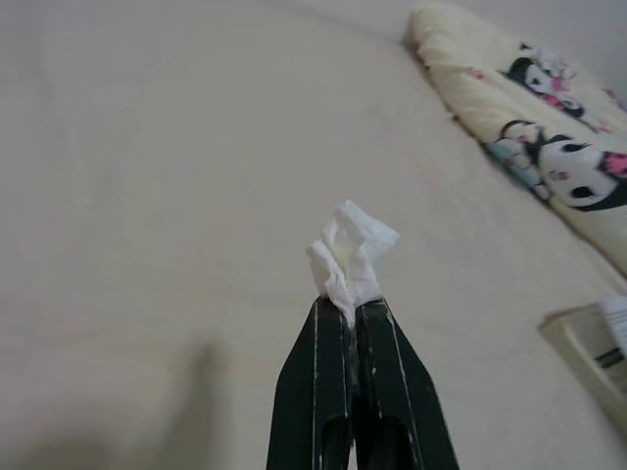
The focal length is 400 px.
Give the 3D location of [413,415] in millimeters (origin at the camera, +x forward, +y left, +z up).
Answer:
(65, -16, -30)

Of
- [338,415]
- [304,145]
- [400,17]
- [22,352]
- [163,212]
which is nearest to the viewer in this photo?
[338,415]

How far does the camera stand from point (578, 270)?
457mm

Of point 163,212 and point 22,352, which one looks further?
point 163,212

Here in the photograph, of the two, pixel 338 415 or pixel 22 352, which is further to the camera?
pixel 22 352

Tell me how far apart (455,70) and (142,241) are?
0.662 m

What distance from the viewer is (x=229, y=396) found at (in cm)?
21.9

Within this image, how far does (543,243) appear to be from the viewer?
47.2 cm

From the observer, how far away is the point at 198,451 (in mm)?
195

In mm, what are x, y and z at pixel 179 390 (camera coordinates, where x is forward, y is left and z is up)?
(211, 73, -83)

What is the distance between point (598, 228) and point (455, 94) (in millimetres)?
326

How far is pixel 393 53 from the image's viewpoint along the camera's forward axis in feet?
2.693

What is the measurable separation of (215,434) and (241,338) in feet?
0.187

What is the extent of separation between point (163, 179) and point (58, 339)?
0.148 meters

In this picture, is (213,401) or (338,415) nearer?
(338,415)

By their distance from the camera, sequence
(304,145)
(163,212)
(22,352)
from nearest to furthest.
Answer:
(22,352), (163,212), (304,145)

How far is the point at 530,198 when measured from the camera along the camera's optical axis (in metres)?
0.544

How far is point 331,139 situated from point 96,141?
24.5 cm

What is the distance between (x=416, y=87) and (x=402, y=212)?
0.422 m

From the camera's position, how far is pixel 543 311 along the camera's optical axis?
376 millimetres

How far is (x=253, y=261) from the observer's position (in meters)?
0.291

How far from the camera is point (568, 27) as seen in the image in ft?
2.817

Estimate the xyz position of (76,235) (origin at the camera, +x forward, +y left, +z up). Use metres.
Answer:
(0.251, 0.152, -0.001)
